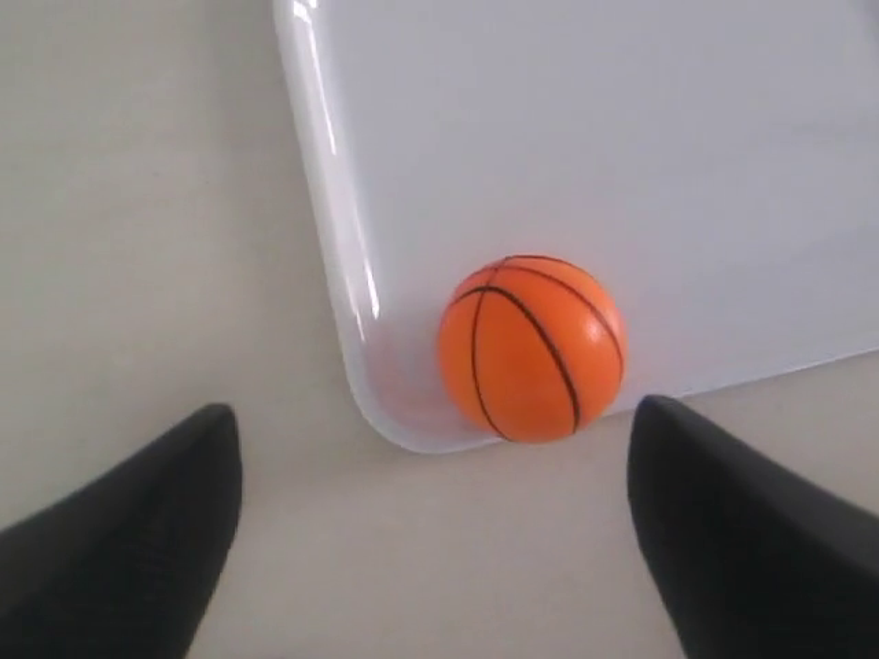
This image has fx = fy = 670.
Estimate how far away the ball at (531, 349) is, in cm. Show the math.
Real span ≈ 5.6 cm
Endpoints: (437, 349), (625, 349)
Apparent span = 625 − 437 = 188 px
Distance = focal length × real span ÷ apparent span = 670 × 5.6 ÷ 188 = 20.0 cm
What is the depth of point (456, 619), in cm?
23.5
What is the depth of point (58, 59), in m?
0.255
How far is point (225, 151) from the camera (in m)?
0.254
